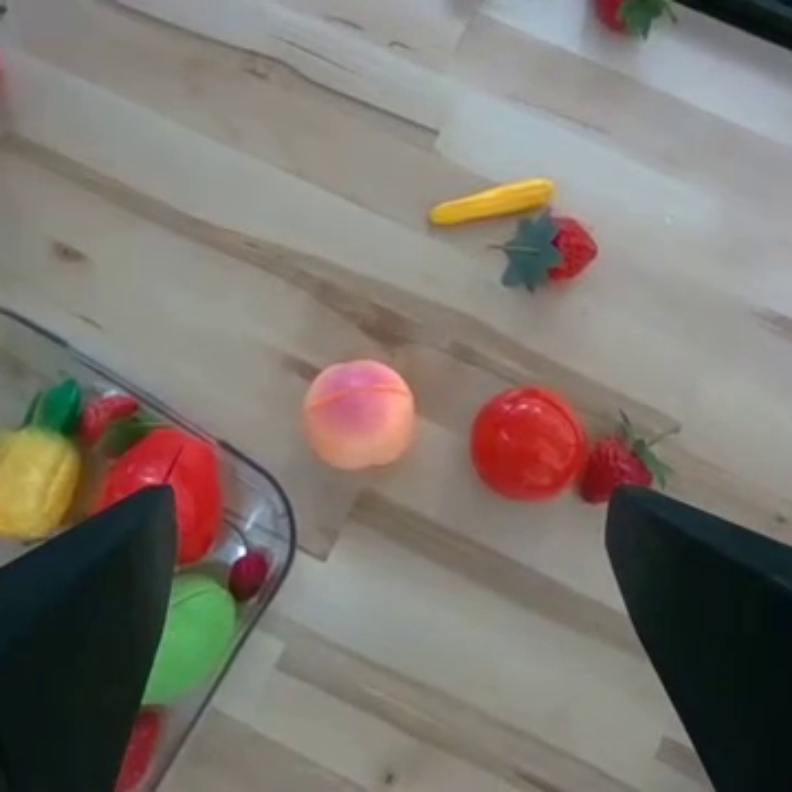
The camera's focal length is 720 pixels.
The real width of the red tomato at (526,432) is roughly 52mm.
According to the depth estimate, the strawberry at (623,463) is 337mm from the camera.
